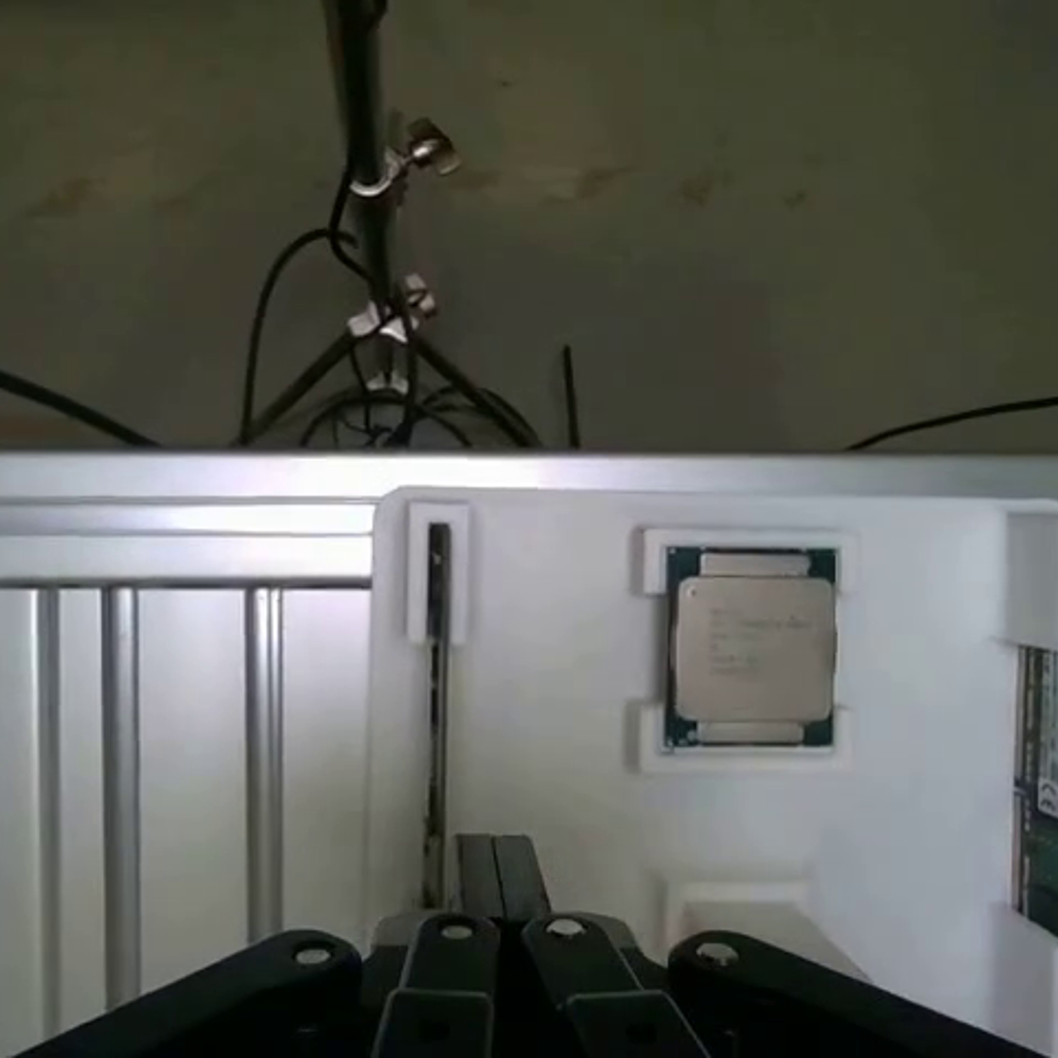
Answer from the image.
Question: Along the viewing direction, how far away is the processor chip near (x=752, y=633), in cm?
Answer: 22.4 centimeters

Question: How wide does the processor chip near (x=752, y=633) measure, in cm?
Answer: 4.3 centimeters

